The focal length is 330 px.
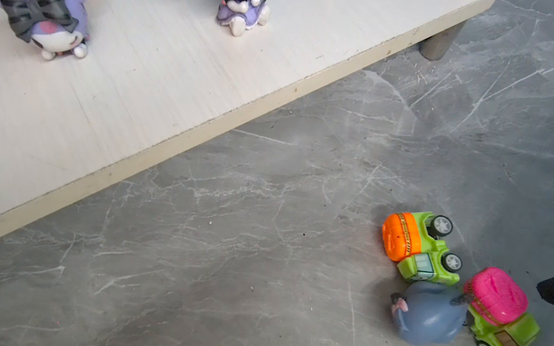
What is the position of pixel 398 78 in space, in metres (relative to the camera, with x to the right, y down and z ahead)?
(0.112, -0.080, 0.320)

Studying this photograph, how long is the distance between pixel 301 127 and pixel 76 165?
171 mm

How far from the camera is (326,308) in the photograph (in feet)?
0.687

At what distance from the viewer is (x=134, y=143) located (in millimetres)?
176

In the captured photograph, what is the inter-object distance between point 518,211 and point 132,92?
0.292 metres

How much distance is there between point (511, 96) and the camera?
32.5 cm

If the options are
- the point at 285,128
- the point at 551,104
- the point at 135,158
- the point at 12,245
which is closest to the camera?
the point at 135,158

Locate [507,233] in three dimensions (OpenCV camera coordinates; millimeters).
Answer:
(173, 44, 254)

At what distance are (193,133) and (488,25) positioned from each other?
0.346m

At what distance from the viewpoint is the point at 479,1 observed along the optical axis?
0.276 meters

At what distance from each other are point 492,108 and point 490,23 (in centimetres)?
11.2

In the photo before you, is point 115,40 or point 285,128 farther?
point 285,128

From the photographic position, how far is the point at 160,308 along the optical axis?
0.196 metres

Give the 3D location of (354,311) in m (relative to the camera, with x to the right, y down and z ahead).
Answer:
(0.050, 0.087, 0.211)

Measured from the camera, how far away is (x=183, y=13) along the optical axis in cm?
22.9

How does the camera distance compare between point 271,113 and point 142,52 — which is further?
point 271,113

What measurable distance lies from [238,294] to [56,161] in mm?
127

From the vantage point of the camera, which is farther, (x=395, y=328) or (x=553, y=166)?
(x=553, y=166)

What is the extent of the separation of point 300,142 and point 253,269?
0.107 meters

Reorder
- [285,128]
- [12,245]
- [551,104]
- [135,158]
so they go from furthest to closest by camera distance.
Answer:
[551,104]
[285,128]
[12,245]
[135,158]

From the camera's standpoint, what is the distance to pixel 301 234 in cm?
23.2

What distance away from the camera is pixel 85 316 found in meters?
0.188

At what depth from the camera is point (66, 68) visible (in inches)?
7.69
